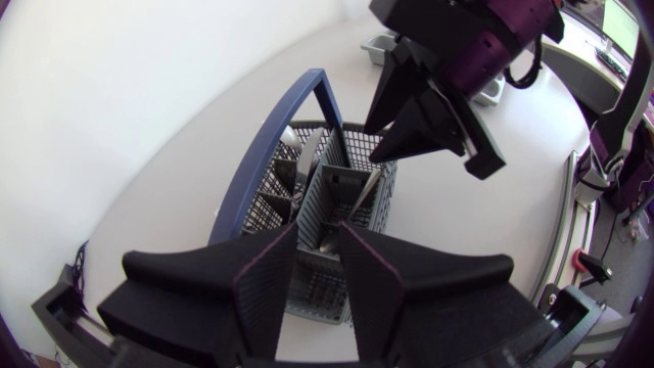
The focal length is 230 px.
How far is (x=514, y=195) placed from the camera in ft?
0.903

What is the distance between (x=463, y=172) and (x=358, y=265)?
13.43 inches

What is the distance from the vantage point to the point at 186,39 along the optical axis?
51.1 centimetres

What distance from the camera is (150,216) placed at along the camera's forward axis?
45.3 centimetres

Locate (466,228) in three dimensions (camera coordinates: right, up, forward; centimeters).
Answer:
(21.6, -8.9, 27.8)

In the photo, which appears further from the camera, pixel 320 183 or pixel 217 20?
pixel 217 20

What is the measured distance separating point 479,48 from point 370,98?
0.386m

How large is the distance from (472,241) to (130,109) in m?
0.827

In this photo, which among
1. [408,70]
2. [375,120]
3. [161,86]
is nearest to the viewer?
[408,70]

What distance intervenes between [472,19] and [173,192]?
1.961ft

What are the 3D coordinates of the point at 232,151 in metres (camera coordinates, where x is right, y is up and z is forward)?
(-0.191, 0.034, 0.496)

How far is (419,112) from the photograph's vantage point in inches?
5.28

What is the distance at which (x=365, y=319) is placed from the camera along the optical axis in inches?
2.41

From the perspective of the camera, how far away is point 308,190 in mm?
241

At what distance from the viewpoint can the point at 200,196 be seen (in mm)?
443

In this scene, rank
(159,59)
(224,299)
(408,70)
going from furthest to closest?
(159,59)
(408,70)
(224,299)

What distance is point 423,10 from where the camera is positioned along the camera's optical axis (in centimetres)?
9.3

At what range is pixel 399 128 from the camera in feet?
0.515

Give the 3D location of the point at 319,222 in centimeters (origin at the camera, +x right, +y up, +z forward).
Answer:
(0.2, -6.7, 27.3)

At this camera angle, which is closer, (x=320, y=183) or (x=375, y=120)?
(x=375, y=120)

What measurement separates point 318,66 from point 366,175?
0.468 meters

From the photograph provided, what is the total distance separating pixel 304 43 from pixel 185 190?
62.2 centimetres
